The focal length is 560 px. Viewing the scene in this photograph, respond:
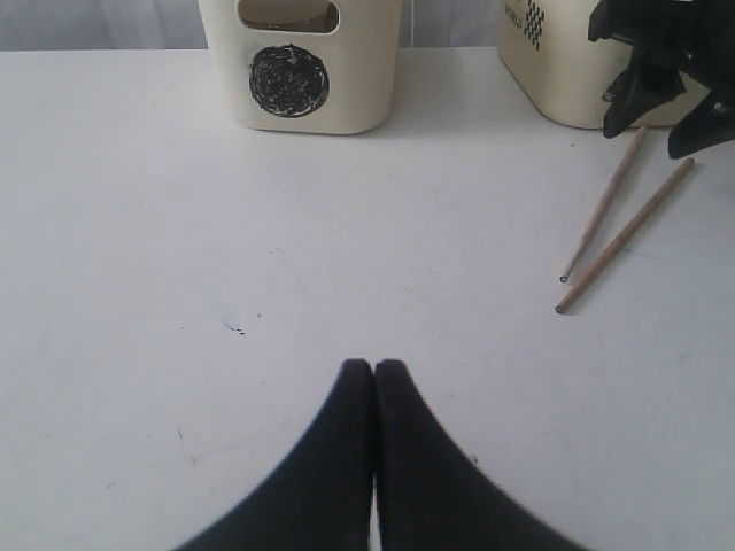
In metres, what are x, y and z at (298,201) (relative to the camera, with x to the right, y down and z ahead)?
(-0.052, -0.037, 0.430)

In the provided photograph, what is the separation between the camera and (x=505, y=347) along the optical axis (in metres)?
0.320

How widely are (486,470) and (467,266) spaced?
143 millimetres

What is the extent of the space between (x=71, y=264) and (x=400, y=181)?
242 millimetres

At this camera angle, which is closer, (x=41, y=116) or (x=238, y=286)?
(x=238, y=286)

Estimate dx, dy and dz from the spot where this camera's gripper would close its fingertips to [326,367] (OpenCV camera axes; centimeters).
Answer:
(-2.3, 3.2, 18.7)

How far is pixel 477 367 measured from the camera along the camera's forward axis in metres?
0.309

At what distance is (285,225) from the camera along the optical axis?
0.405 meters

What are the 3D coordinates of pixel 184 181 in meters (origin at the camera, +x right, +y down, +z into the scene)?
(-0.144, -0.054, 0.449)

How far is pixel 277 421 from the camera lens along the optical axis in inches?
11.08

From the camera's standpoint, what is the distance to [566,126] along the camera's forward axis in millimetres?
525

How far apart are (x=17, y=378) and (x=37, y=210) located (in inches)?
6.32

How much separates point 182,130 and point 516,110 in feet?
1.035

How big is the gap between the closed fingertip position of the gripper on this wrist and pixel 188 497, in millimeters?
173

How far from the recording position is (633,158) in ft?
1.579

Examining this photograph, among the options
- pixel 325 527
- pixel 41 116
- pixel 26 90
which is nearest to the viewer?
pixel 325 527

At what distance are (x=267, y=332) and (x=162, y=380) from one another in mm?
61

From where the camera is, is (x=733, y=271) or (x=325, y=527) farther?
(x=733, y=271)

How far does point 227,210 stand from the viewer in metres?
0.420

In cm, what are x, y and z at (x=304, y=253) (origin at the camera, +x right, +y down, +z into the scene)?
(-4.1, 0.2, 38.2)

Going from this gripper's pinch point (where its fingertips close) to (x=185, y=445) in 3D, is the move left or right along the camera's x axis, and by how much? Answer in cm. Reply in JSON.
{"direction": "left", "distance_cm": 8.8}

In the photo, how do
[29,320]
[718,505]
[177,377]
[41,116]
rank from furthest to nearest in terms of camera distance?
[41,116] → [29,320] → [177,377] → [718,505]

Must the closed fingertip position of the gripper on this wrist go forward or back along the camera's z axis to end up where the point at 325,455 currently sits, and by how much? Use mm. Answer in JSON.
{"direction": "back", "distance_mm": 39}

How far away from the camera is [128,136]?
50.4 centimetres

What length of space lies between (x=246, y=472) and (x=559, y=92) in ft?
1.365

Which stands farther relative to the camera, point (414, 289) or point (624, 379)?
point (414, 289)

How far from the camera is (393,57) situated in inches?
19.29
